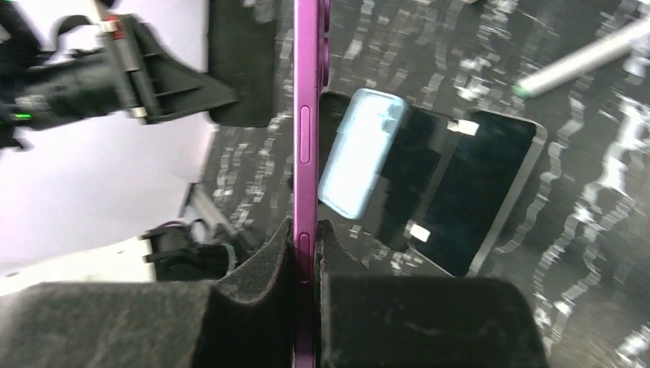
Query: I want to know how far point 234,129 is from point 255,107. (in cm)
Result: Estimated: 37 centimetres.
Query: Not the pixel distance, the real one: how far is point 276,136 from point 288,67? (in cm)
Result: Somewhere around 12 centimetres.
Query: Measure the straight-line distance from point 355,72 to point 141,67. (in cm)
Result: I'd say 25 centimetres.
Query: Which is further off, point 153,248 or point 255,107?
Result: Point 153,248, by depth.
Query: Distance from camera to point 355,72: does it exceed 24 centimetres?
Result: Yep
